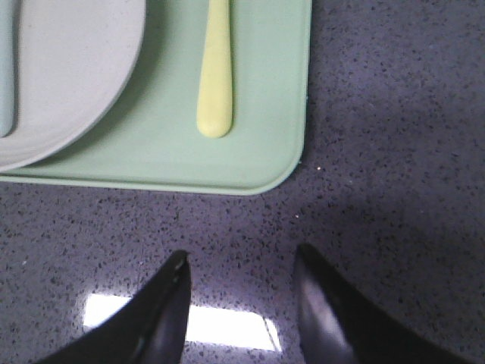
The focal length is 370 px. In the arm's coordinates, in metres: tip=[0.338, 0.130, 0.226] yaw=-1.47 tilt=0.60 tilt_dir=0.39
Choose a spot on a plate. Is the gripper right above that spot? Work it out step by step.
Plate: at (78, 45)
Going straight down, the gripper lands at: (284, 265)
Error right in the picture ≈ -0.131 m
Error up in the picture ≈ 0.147 m
Picture right, in the arm's axes = (cos(yaw), sin(yaw)) = (cos(-1.47), sin(-1.47)) = (0.101, -0.995)
Picture up, in the arm's axes = (-sin(yaw), cos(yaw)) = (0.995, 0.101)
Move = error right × picture right + error up × picture up = -0.131 × (0.101, -0.995) + 0.147 × (0.995, 0.101) = (0.133, 0.145) m
Target = tip + move = (0.338, 0.130) + (0.133, 0.145) = (0.471, 0.275) m
Length of the move = √(0.133² + 0.145²) = 0.197 m
Lined up (within 0.02 m)? 0.197 ≥ 0.02, so no
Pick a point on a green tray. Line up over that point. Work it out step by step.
Green tray: at (147, 145)
Going straight down, the gripper lands at: (284, 265)
Error right in the picture ≈ -0.084 m
Error up in the picture ≈ 0.076 m
Picture right, in the arm's axes = (cos(yaw), sin(yaw)) = (cos(-1.47), sin(-1.47)) = (0.101, -0.995)
Picture up, in the arm's axes = (-sin(yaw), cos(yaw)) = (0.995, 0.101)
Move = error right × picture right + error up × picture up = -0.084 × (0.101, -0.995) + 0.076 × (0.995, 0.101) = (0.067, 0.091) m
Target = tip + move = (0.338, 0.130) + (0.067, 0.091) = (0.405, 0.221) m
Length of the move = √(0.067² + 0.091²) = 0.113 m
Lined up before the move (within 0.02 m)? 0.113 ≥ 0.02, so no
